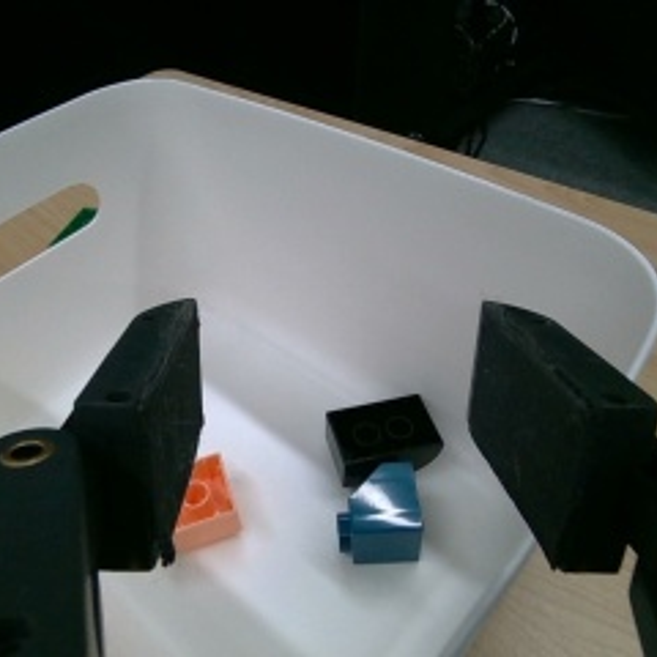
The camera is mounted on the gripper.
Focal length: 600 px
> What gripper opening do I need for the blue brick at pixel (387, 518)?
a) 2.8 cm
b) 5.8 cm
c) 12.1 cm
a
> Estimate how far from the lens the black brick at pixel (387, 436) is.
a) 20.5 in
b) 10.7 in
b
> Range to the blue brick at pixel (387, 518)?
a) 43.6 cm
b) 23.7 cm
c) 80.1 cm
b
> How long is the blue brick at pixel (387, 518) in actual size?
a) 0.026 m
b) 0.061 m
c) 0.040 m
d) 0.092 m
c
